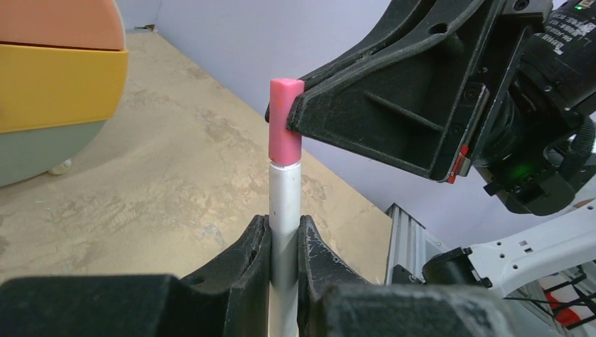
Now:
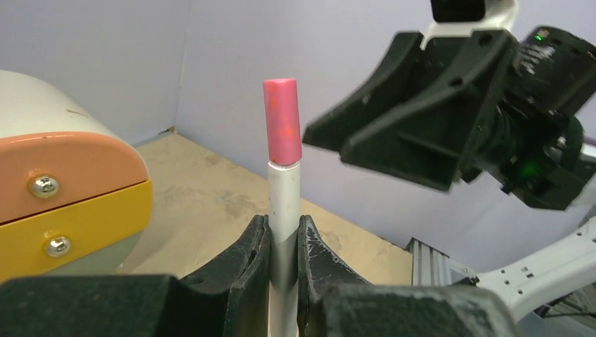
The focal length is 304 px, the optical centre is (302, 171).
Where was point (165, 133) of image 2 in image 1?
[142, 30]
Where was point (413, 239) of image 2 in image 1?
[394, 205]
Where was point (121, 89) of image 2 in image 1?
out of view
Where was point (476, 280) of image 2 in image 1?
[468, 251]
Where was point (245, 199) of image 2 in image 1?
[229, 125]
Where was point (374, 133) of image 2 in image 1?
moved
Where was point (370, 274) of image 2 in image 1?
[351, 230]
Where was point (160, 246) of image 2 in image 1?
[123, 151]
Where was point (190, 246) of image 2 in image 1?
[160, 160]
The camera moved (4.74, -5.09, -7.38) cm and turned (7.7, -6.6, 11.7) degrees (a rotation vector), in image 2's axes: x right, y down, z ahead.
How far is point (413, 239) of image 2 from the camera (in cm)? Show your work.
Match in image 1: (394, 205)
Lens distortion: small
Corrected for the turn = (394, 205) rotated by (-7.7, 6.6, -11.7) degrees = (446, 225)
Disparity in x = 446 − 413 = 33 px
Pixels from centre = 446 − 302 = 144 px
Depth = (focal length × move right − pixels from centre × move ahead) / disparity = (304 × 4.74 − 144 × (-7.38)) / 33 = (1440.96 − (-1062.72)) / 33 = 2503.68 / 33 = 75.9 cm
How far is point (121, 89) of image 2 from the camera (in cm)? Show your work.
Match in image 1: out of view, so can't triangulate
Estimated depth ≈ 65.2 cm
